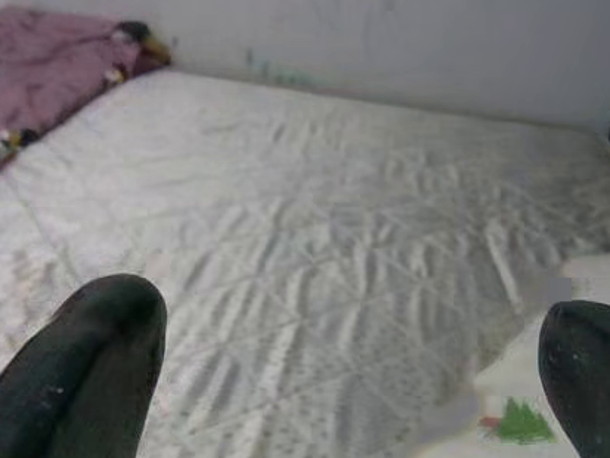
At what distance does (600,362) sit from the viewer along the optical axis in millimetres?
82

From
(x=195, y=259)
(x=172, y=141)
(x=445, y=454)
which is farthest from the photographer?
(x=172, y=141)

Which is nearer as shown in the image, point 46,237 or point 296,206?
point 46,237

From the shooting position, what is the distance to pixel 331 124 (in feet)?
4.158

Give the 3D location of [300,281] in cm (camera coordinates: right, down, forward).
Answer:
(-0.5, 6.8, 77.0)

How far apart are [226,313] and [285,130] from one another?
1.967 feet

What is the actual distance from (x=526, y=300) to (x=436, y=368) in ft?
0.686

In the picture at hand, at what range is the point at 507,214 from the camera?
0.992 meters

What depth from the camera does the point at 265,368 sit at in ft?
2.043

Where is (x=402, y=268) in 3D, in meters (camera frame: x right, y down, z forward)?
(0.134, 0.055, 0.823)

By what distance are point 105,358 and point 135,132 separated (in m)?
1.117

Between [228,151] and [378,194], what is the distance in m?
0.288

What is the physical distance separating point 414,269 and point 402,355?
0.603ft

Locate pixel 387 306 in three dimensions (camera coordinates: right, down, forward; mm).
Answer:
(103, 97, 741)

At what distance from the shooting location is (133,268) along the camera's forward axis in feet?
2.501

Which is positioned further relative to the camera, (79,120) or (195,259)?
(79,120)

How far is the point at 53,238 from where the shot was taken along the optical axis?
0.807 m

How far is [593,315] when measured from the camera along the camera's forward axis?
88 mm

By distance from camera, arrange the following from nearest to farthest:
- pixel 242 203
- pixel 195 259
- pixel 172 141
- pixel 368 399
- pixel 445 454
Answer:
pixel 445 454, pixel 368 399, pixel 195 259, pixel 242 203, pixel 172 141

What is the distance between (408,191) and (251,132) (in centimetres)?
34.4

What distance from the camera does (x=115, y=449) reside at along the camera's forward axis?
81mm

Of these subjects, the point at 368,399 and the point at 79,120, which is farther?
the point at 79,120

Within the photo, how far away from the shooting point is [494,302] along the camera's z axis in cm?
77.4
